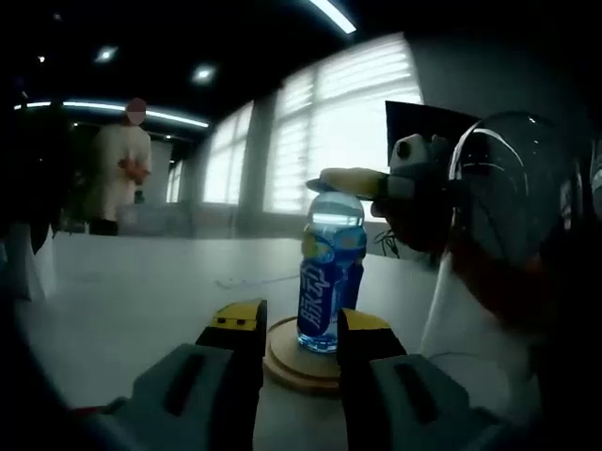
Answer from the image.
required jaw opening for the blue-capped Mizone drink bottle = 3 inches.
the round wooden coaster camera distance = 6 inches.
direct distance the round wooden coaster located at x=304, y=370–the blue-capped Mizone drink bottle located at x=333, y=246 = 5 inches.
